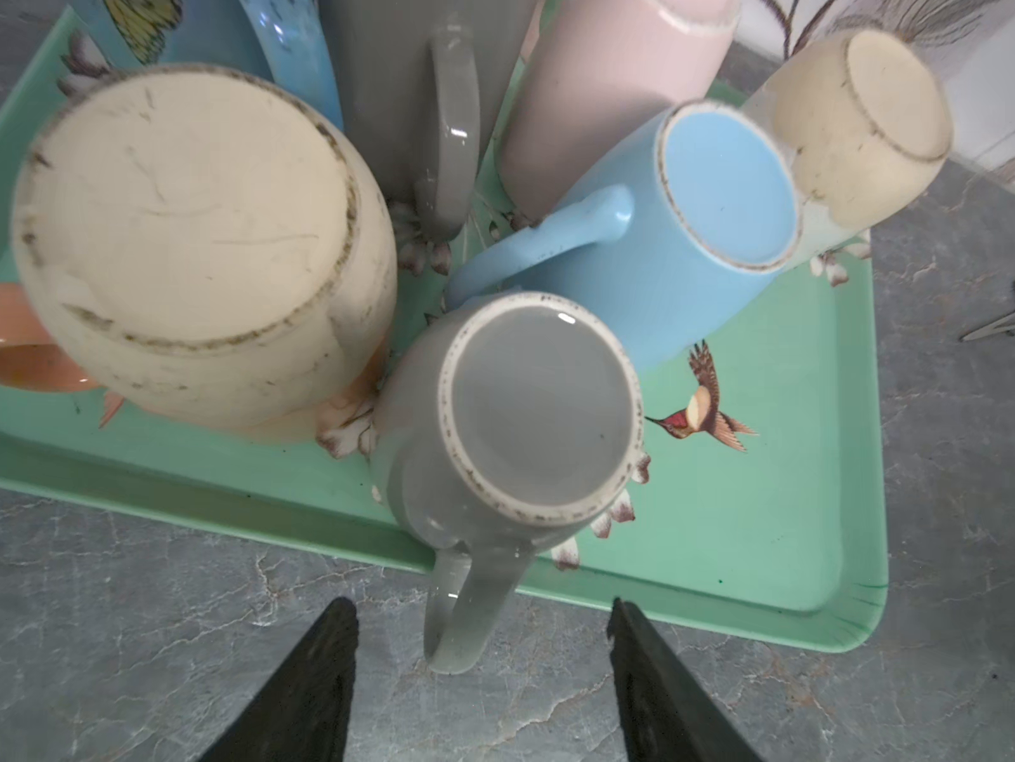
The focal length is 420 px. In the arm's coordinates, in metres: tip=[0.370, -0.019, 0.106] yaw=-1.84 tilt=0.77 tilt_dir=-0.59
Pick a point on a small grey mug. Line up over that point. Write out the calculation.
Small grey mug: pixel (538, 421)
Spot straight below the gripper: (464, 603)
Offset right in the picture ≈ 0.010 m
Offset up in the picture ≈ 0.041 m
Picture right, in the arm's axes = (cos(yaw), sin(yaw)) = (cos(-1.84), sin(-1.84)) = (-0.266, -0.964)
Picture up, in the arm's axes = (-sin(yaw), cos(yaw)) = (0.964, -0.266)
Move = offset right × picture right + offset up × picture up = 0.010 × (-0.266, -0.964) + 0.041 × (0.964, -0.266) = (0.037, -0.021) m
New position = tip + move = (0.370, -0.019) + (0.037, -0.021) = (0.407, -0.040) m
Distance to move = √(0.037² + (-0.021)²) = 0.043 m
Lined up before moving (within 0.02 m)? 0.043 ≥ 0.02, so no
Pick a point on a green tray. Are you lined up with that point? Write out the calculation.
Green tray: pixel (755, 526)
Spot straight below the gripper: (464, 603)
Offset right in the picture ≈ 0.183 m
Offset up in the picture ≈ 0.009 m
Picture right, in the arm's axes = (cos(yaw), sin(yaw)) = (cos(-1.84), sin(-1.84)) = (-0.266, -0.964)
Picture up, in the arm's axes = (-sin(yaw), cos(yaw)) = (0.964, -0.266)
Move = offset right × picture right + offset up × picture up = 0.183 × (-0.266, -0.964) + 0.009 × (0.964, -0.266) = (-0.040, -0.179) m
New position = tip + move = (0.370, -0.019) + (-0.040, -0.179) = (0.330, -0.198) m
Distance to move = √((-0.040)² + (-0.179)²) = 0.183 m
Lined up (within 0.02 m)? 0.183 ≥ 0.02, so no
